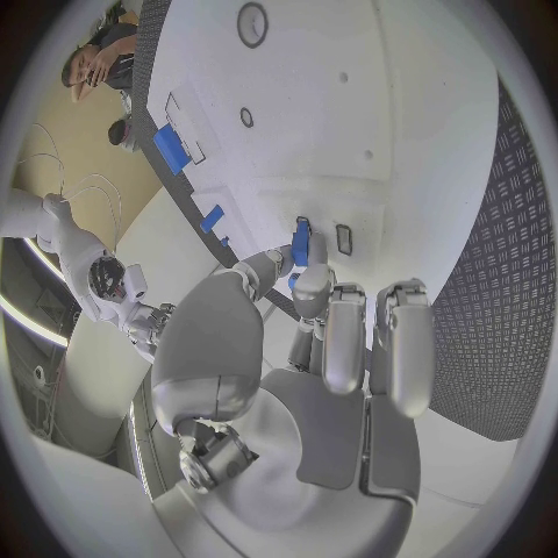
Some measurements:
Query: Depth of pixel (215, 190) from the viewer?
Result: Looking through the camera, pixel (215, 190) is about 19 cm away.
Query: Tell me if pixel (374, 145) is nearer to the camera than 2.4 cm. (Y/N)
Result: N
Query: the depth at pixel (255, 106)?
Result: The range from the camera to pixel (255, 106) is 8 cm.
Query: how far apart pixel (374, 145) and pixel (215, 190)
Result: A string stretched from pixel (374, 145) to pixel (215, 190) would measure 20 cm.
